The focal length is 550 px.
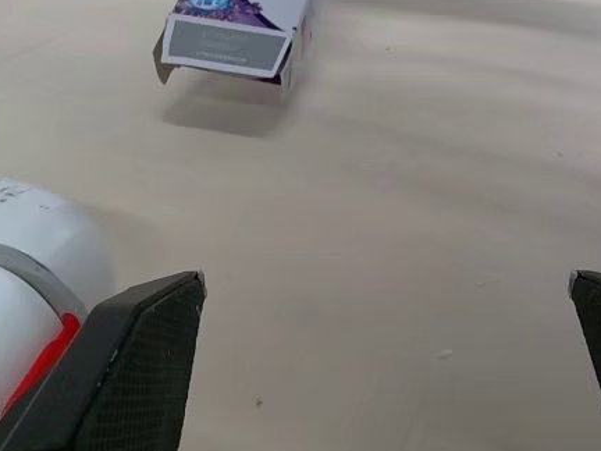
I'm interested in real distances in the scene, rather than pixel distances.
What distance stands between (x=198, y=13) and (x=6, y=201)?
148 millimetres

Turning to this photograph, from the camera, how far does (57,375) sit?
6.5 centimetres

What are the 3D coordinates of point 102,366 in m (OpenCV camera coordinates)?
(-0.023, 0.017, 0.065)

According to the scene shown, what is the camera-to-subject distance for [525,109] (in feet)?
0.902

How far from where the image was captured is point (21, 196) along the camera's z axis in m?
0.153

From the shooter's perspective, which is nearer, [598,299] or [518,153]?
[598,299]

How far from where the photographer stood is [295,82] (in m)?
0.302

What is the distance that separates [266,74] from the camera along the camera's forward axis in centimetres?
24.4

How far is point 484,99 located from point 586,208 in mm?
95

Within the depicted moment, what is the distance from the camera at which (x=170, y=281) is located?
94 mm

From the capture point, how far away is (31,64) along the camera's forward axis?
0.333 meters

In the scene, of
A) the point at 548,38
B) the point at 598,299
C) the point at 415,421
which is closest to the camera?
the point at 598,299

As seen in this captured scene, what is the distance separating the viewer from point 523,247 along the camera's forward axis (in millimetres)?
192

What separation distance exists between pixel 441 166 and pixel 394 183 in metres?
0.026

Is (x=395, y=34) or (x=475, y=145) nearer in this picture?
(x=475, y=145)

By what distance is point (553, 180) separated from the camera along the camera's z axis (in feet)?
0.741

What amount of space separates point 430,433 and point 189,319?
0.221 ft

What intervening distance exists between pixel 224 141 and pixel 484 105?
13.3cm

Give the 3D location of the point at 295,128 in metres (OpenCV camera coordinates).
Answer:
(-0.002, -0.046, 0.266)

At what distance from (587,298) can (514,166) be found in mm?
152

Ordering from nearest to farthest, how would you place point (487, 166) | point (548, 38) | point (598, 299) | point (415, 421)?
point (598, 299) < point (415, 421) < point (487, 166) < point (548, 38)

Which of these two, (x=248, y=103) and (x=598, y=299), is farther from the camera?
(x=248, y=103)

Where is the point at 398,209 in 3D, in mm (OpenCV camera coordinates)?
(38, -6, 211)
